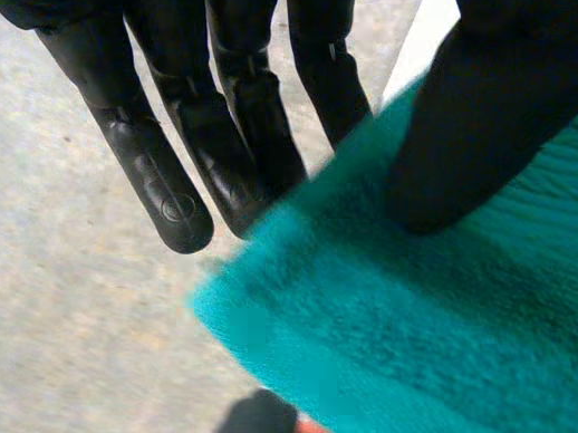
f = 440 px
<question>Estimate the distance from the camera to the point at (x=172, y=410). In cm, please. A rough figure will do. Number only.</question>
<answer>52</answer>
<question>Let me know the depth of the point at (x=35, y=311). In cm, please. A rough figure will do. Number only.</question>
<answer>49</answer>
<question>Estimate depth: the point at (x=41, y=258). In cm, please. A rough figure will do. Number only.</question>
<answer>49</answer>
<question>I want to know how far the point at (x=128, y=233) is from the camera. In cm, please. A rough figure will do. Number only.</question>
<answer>51</answer>
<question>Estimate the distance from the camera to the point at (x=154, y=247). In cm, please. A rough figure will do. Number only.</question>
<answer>52</answer>
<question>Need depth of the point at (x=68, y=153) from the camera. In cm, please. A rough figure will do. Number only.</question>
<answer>50</answer>
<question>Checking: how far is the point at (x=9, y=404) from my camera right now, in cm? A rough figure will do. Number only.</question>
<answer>48</answer>
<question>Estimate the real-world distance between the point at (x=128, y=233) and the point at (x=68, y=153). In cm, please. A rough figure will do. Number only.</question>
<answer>11</answer>
